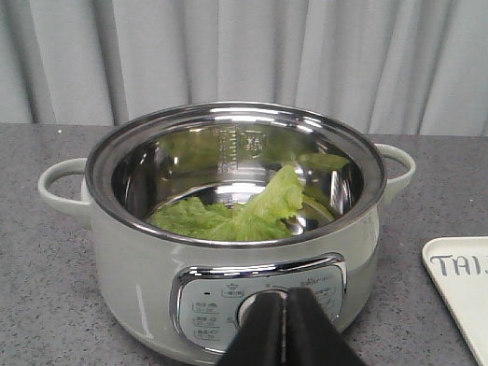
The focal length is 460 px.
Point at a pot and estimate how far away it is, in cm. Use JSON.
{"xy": [180, 291], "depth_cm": 29.4}
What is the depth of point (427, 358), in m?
0.381
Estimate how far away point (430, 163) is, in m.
0.678
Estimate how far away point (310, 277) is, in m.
0.299
